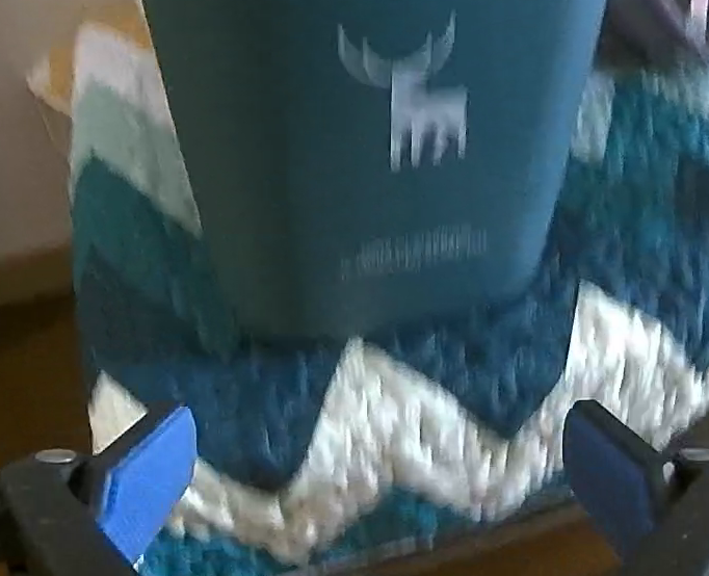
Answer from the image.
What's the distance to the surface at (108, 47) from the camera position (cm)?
65 cm
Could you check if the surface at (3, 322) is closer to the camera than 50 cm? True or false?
false
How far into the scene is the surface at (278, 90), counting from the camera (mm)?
289 mm
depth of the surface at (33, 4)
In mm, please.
664 mm
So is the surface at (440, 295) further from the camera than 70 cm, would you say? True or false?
false
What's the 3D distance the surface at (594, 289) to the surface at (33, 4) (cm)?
56 cm
